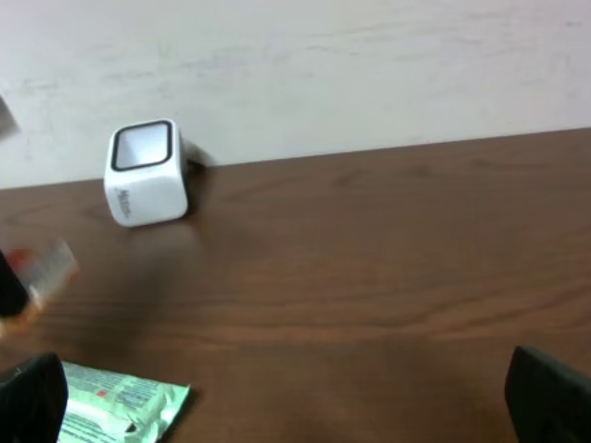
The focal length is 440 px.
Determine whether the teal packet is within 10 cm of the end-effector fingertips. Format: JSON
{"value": false}
